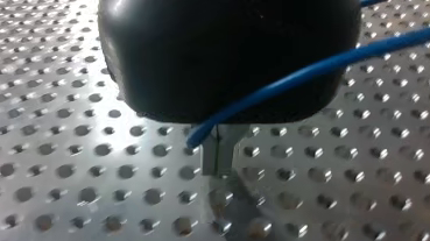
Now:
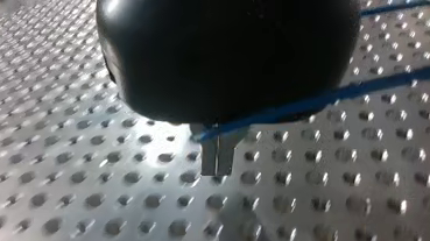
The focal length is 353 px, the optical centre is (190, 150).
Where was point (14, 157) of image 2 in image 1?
out of view
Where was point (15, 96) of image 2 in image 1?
out of view
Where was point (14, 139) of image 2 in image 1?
out of view
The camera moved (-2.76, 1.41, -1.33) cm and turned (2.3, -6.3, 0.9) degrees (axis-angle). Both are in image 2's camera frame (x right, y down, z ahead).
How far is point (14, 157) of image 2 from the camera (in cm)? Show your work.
In image 1: out of view, so can't triangulate
Depth ~ 20.5 cm
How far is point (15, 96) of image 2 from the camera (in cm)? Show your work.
In image 1: out of view, so can't triangulate
Depth ~ 26.0 cm
